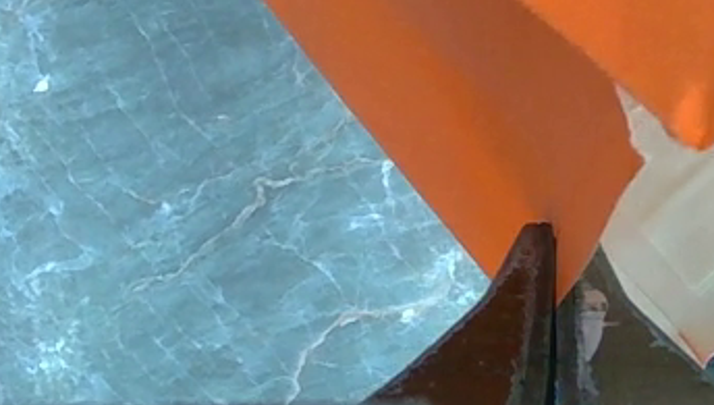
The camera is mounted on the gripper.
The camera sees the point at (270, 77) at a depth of 34 cm.
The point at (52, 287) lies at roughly 35 cm from the camera.
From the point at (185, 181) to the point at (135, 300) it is 5 cm.
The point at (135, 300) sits 36 cm from the camera.
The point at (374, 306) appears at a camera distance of 38 cm.
